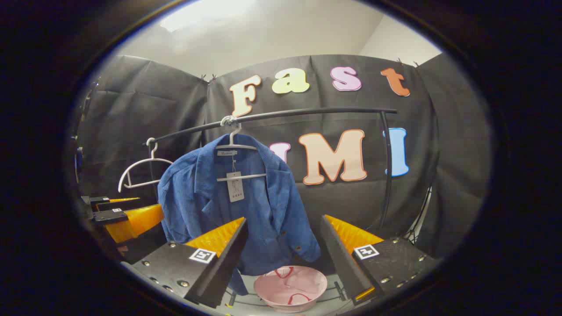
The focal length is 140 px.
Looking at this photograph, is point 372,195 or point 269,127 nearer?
point 372,195

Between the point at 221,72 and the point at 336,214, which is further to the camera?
the point at 221,72

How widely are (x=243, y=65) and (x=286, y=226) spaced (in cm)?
127.0

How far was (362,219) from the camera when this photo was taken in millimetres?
649

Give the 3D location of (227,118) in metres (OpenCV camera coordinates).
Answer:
(-0.149, -0.134, 0.342)

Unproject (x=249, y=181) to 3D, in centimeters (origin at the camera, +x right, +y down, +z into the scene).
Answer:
(-9.8, 6.3, 40.0)

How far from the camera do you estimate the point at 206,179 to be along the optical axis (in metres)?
0.287

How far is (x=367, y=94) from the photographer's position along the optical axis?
63.3 centimetres

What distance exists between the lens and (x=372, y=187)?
64.6cm

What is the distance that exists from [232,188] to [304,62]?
38.29 inches

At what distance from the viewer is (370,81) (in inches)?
24.19

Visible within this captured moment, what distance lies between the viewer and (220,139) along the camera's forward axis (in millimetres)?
315

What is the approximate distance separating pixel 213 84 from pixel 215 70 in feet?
0.651

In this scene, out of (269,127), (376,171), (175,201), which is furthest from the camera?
(269,127)

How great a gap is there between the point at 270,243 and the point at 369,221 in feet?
1.926

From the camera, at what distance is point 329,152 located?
0.708m

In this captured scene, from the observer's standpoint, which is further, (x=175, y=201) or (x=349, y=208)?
(x=349, y=208)

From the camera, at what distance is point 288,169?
1.458 ft

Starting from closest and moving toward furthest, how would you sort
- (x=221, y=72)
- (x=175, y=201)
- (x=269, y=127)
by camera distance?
(x=175, y=201) < (x=269, y=127) < (x=221, y=72)

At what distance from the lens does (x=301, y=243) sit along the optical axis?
0.447 metres

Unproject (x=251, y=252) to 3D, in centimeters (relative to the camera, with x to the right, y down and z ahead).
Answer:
(-11.2, 36.9, 39.6)

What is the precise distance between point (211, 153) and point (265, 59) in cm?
102.2

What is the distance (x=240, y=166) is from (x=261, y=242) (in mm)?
310
